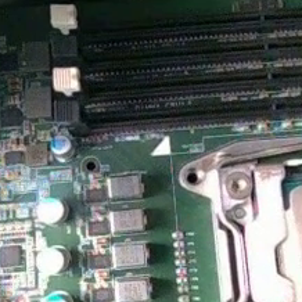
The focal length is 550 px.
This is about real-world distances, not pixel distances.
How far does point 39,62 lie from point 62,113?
0.03 m

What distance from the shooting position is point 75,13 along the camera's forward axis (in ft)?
0.55

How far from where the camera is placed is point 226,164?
6.75 inches

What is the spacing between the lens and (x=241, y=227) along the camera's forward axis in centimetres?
16.6

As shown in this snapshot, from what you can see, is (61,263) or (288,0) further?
(288,0)

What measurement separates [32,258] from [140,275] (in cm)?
3.4

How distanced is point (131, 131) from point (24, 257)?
51mm

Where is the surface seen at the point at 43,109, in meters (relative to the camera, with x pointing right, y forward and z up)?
(-0.034, 0.174, 0.013)

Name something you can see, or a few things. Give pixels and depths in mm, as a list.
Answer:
- cpu cover (233, 239): 165 mm

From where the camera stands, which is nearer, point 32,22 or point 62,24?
point 62,24

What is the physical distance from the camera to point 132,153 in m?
0.18

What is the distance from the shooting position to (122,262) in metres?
0.16

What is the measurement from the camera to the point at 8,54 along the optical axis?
0.18 m

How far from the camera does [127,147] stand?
0.579ft

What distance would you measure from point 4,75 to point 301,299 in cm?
11.7

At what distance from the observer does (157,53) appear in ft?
0.59

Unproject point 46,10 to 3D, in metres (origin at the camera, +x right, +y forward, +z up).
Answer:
(-0.035, 0.186, 0.047)
